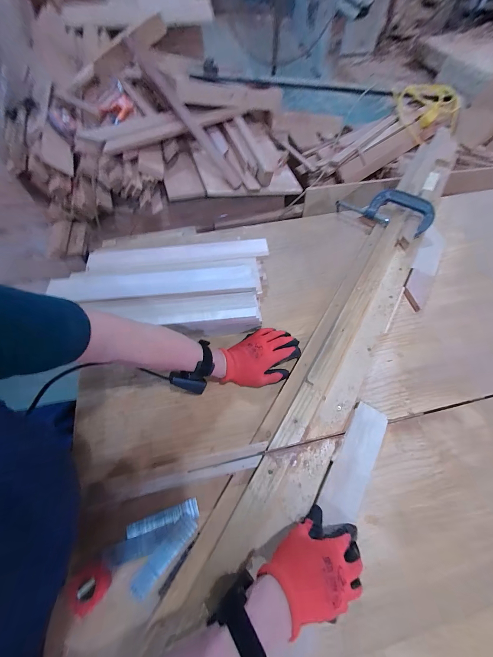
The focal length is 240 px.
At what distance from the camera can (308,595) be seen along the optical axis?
11.03 inches

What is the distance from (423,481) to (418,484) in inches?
0.41

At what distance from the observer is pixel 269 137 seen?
1.225 meters

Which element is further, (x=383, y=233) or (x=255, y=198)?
(x=255, y=198)

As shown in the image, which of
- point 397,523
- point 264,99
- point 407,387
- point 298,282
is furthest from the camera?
point 264,99

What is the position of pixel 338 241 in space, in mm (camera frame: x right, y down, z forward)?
(267, -251, 697)

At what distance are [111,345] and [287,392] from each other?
0.324 m

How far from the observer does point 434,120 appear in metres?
1.331

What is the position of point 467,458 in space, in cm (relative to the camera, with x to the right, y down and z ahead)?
(40.0, 23.5, 43.8)

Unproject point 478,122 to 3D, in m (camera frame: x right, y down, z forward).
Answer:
(1.161, -1.031, 1.207)

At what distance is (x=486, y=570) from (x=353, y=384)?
1.035ft

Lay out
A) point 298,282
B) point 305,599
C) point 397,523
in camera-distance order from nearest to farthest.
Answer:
point 305,599, point 397,523, point 298,282

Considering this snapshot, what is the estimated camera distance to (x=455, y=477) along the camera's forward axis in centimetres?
42.3

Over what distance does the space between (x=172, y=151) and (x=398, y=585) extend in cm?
136.7

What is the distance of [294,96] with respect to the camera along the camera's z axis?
1323mm

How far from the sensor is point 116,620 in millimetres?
348

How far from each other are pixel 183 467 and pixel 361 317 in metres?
0.469

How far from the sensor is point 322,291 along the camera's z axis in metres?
0.610

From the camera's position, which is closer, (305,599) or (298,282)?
(305,599)

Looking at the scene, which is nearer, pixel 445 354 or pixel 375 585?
pixel 375 585

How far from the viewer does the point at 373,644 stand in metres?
0.332

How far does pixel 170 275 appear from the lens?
1.727 feet

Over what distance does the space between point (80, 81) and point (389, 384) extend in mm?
1555
